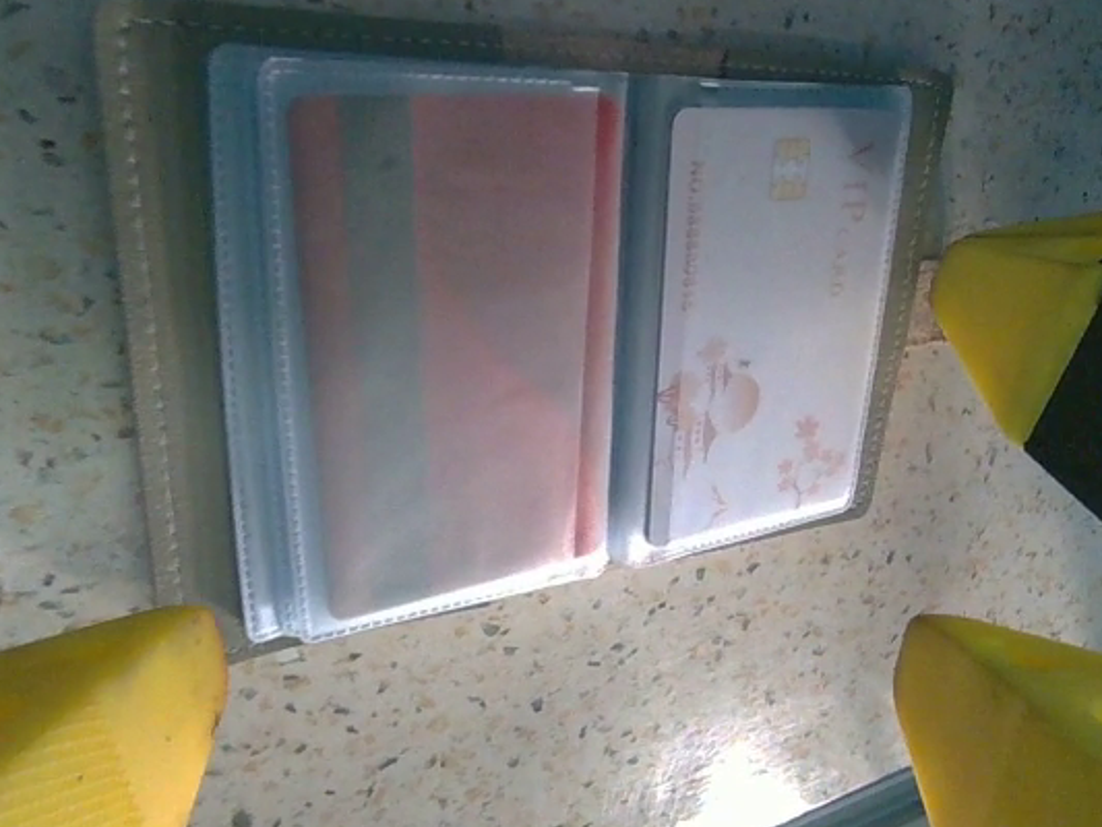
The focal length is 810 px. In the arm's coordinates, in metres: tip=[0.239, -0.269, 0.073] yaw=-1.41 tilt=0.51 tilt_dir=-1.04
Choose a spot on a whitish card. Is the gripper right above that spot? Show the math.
Whitish card: pixel (774, 342)
Spot straight below the gripper: (421, 487)
Error right in the image ≈ 0.074 m
Error up in the image ≈ 0.017 m
Image right, in the arm's axes = (cos(yaw), sin(yaw)) = (cos(-1.41), sin(-1.41)) = (0.160, -0.987)
Image up, in the arm's axes = (-sin(yaw), cos(yaw)) = (0.987, 0.160)
Move = error right × image right + error up × image up = 0.074 × (0.160, -0.987) + 0.017 × (0.987, 0.160) = (0.029, -0.070) m
New position = tip + move = (0.239, -0.269) + (0.029, -0.070) = (0.268, -0.339) m
Distance to move = √(0.029² + (-0.070)²) = 0.076 m
Lined up (within 0.02 m)? 0.076 ≥ 0.02, so no
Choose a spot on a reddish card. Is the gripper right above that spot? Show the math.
Reddish card: pixel (445, 342)
Spot straight below the gripper: (421, 487)
Error right in the image ≈ 0.005 m
Error up in the image ≈ 0.026 m
Image right, in the arm's axes = (cos(yaw), sin(yaw)) = (cos(-1.41), sin(-1.41)) = (0.160, -0.987)
Image up, in the arm's axes = (-sin(yaw), cos(yaw)) = (0.987, 0.160)
Move = error right × image right + error up × image up = 0.005 × (0.160, -0.987) + 0.026 × (0.987, 0.160) = (0.026, -0.001) m
New position = tip + move = (0.239, -0.269) + (0.026, -0.001) = (0.265, -0.270) m
Distance to move = √(0.026² + (-0.001)²) = 0.026 m
Lined up (within 0.02 m)? 0.026 ≥ 0.02, so no
